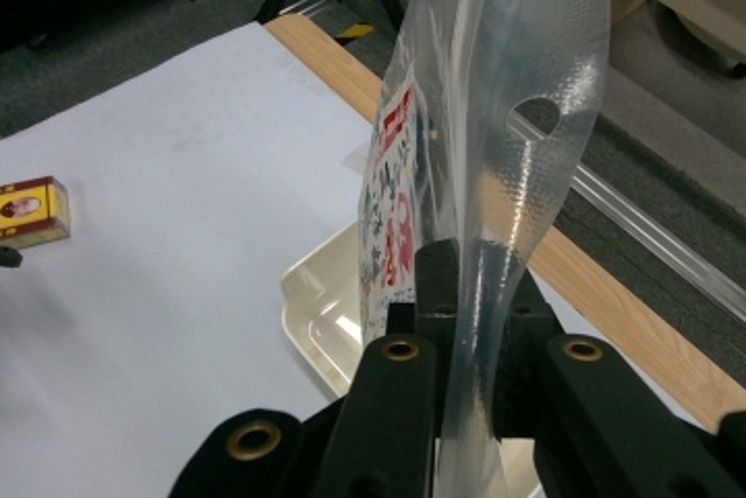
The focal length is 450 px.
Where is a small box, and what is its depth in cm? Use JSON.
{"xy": [25, 204], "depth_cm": 41.7}
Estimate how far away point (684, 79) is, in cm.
148.2
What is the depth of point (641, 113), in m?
1.402
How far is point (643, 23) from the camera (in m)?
1.594
